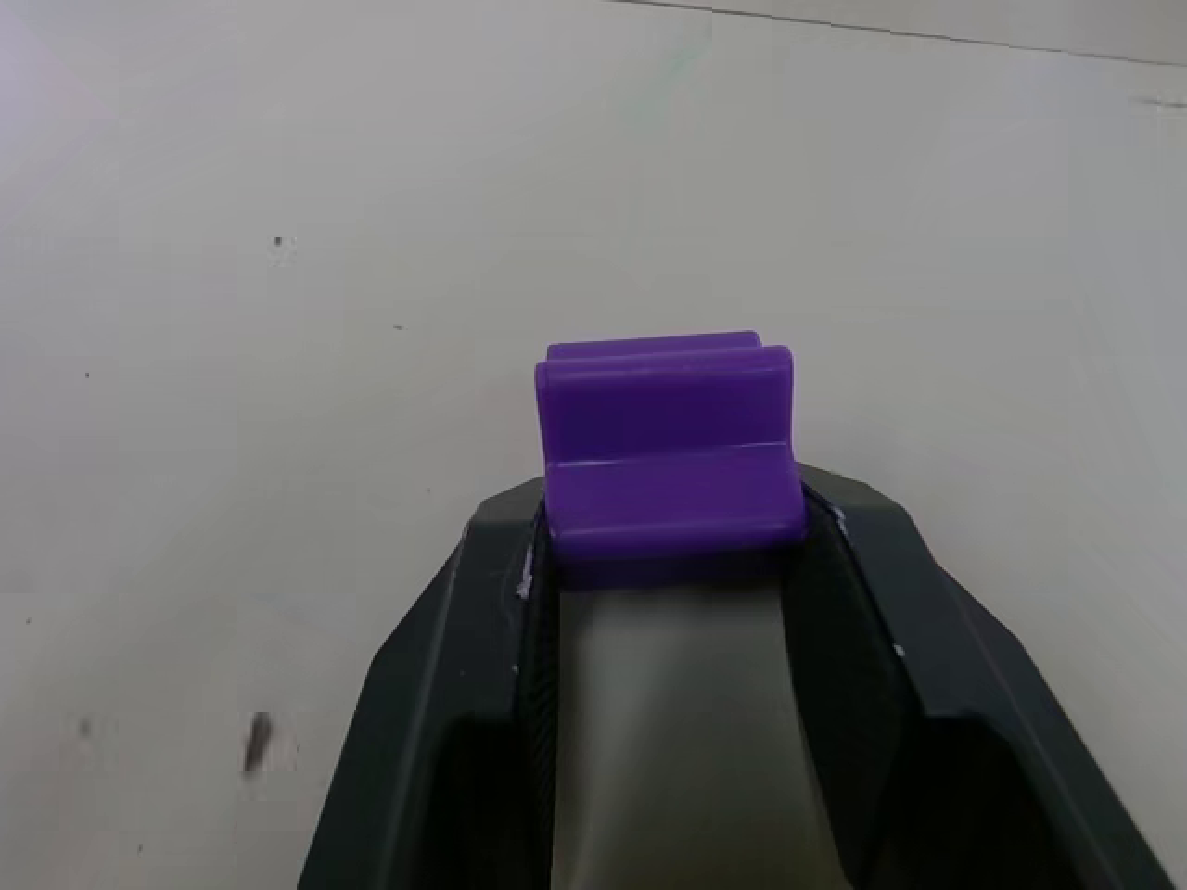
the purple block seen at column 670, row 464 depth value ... 0.085 m
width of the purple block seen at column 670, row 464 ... 0.029 m
